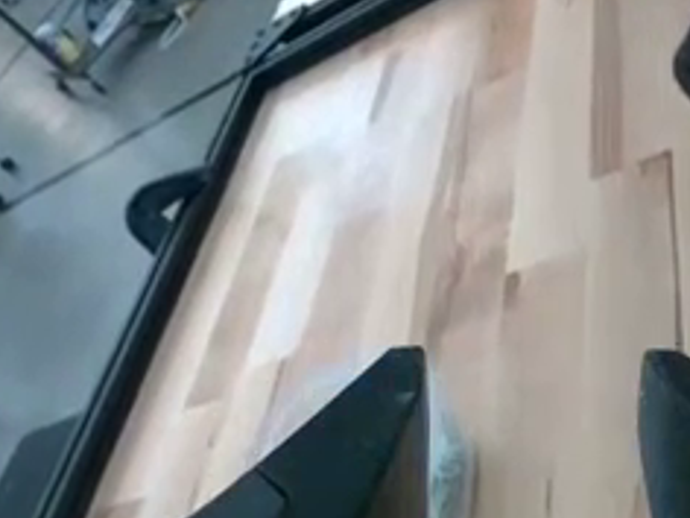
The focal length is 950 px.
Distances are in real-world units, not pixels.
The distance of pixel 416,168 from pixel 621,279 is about 20 cm.
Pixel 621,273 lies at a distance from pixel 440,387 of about 10 cm.
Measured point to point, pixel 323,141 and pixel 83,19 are 439 cm apart.
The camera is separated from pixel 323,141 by 69 cm.
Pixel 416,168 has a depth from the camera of 58 cm.
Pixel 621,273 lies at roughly 40 cm from the camera.
